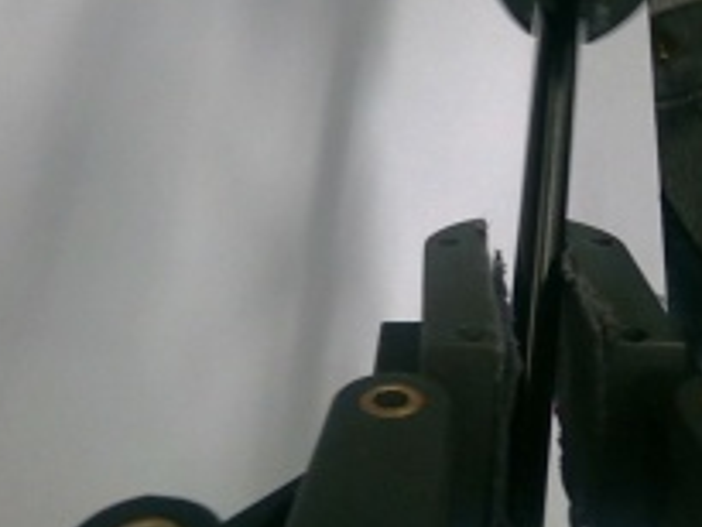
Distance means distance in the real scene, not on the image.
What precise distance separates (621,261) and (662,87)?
0.204m

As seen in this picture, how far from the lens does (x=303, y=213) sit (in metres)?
0.167

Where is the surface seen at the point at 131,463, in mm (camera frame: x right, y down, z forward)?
(-42, 39, 153)

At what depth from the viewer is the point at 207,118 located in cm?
17.1

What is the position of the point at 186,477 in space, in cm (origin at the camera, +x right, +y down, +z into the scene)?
(-3.1, 4.2, 15.2)

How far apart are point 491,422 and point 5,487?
11.0 centimetres

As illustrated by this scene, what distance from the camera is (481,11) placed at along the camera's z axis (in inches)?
7.20

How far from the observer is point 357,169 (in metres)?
0.170

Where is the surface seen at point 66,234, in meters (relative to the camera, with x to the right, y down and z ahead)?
(-0.058, -0.006, 0.163)

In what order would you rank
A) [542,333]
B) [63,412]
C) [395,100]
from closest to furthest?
[542,333], [63,412], [395,100]

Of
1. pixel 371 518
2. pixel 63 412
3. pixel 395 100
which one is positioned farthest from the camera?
pixel 395 100

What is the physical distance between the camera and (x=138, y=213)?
0.165 metres

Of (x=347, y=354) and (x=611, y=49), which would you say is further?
(x=611, y=49)

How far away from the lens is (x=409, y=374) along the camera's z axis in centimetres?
8.0

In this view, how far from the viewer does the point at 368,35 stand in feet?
0.588

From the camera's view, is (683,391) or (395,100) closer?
(683,391)

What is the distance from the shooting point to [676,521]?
0.068 metres

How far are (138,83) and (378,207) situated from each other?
60mm

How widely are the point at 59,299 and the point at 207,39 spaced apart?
2.61 inches

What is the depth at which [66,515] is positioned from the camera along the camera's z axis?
15.0cm

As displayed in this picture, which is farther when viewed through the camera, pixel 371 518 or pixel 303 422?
pixel 303 422

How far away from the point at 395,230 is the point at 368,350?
28mm

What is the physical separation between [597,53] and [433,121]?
1.90 inches
